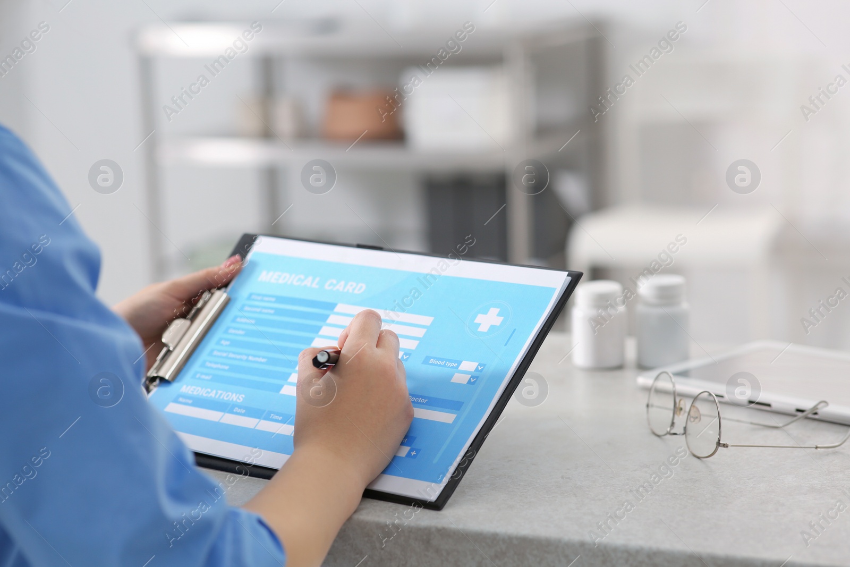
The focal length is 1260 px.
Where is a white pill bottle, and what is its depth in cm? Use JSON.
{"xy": [662, 321], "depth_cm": 127.0}
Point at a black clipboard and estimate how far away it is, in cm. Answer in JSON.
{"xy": [480, 434], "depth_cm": 101.3}
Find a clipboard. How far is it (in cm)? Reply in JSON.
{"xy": [433, 499], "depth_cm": 99.3}
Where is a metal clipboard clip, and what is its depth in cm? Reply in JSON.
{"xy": [185, 337], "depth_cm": 116.7}
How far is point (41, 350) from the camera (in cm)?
83.7
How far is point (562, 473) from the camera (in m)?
1.042
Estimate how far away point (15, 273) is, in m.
0.836
